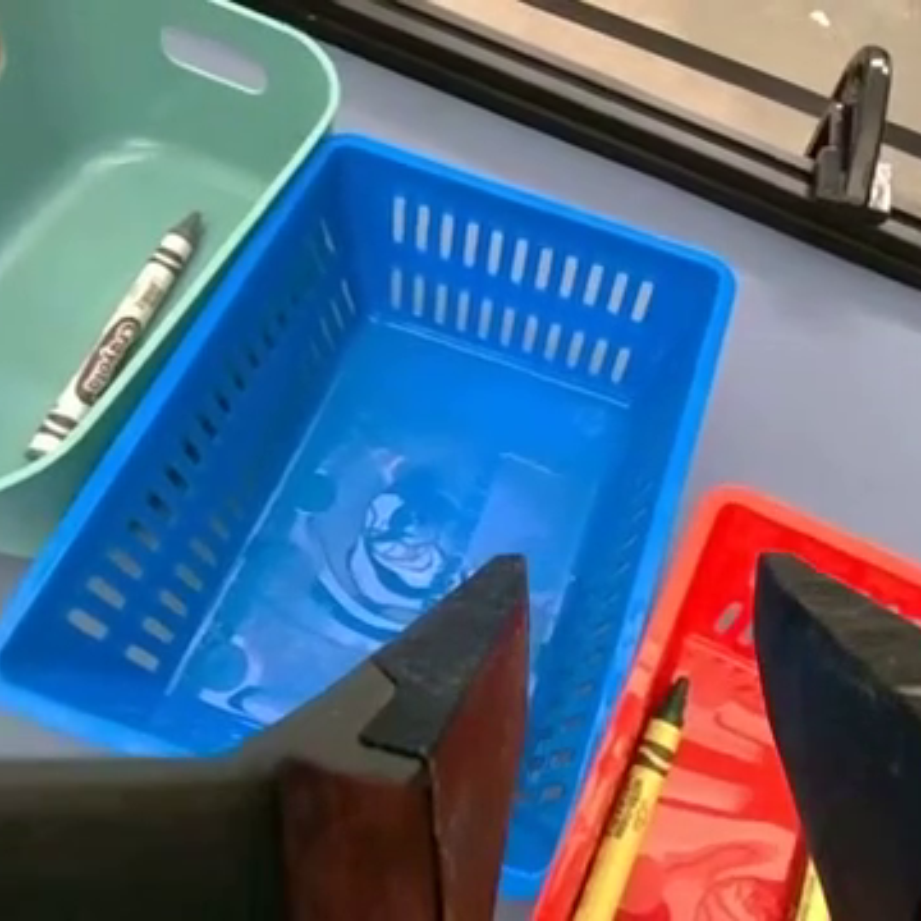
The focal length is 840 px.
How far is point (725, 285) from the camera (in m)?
0.206
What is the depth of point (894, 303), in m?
0.288
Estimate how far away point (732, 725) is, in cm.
21.1
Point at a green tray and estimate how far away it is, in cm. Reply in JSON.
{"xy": [147, 116], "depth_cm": 26.0}
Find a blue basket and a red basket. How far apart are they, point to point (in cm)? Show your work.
Blue basket: pixel (420, 413), depth ≈ 24.2 cm
Red basket: pixel (720, 860), depth ≈ 19.7 cm
Gap in the image plane ≈ 13.4 cm
Depth gap = 24.2 − 19.7 = 4.5 cm
Total distance = √(gap in the image plane² + depth gap²) = √(13.4² + 4.5²) = 14.1 cm
